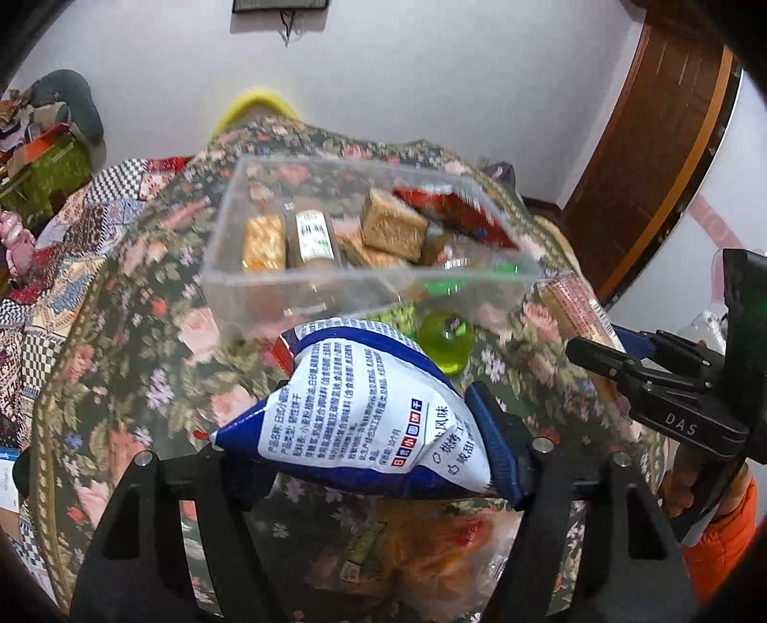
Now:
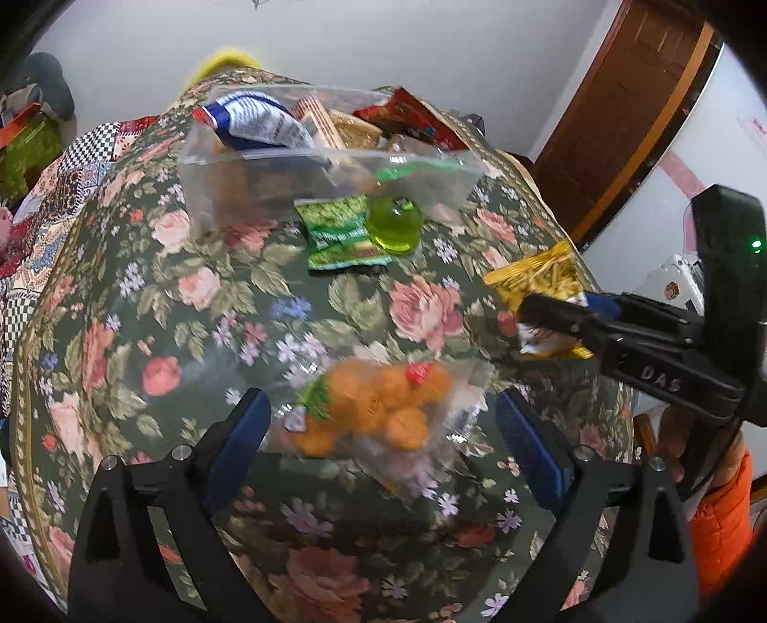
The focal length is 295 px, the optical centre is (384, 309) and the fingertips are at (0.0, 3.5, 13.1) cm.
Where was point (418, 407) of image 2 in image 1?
[467, 557]
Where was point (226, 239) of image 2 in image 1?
[261, 354]
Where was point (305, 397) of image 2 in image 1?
[359, 554]
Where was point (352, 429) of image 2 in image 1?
[399, 567]
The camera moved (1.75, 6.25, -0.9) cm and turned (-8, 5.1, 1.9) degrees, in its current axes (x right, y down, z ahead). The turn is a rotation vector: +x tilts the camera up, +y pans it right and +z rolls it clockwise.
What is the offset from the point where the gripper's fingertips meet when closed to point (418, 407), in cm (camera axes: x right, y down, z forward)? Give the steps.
In image 1: (467, 557)
Lens distortion: too large to triangulate
Depth ≈ 12.5 cm
Right of the camera ≈ 1.5 cm
Down from the camera ≈ 4.4 cm
Offset = (right, down, depth) - fingertips = (1.5, 4.4, 12.5) - (0.0, 3.5, 13.1) = (1.5, 0.9, -0.6) cm
Between the fingers? yes
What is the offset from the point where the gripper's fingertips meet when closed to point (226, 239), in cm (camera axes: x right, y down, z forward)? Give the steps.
In image 1: (261, 354)
Lens distortion: too large to triangulate
Depth ≈ 20.3 cm
Right of the camera ≈ -12.4 cm
Down from the camera ≈ -5.4 cm
Offset = (right, down, depth) - fingertips = (-12.4, -5.4, 20.3) - (0.0, 3.5, 13.1) = (-12.4, -8.9, 7.2) cm
Between the fingers? no
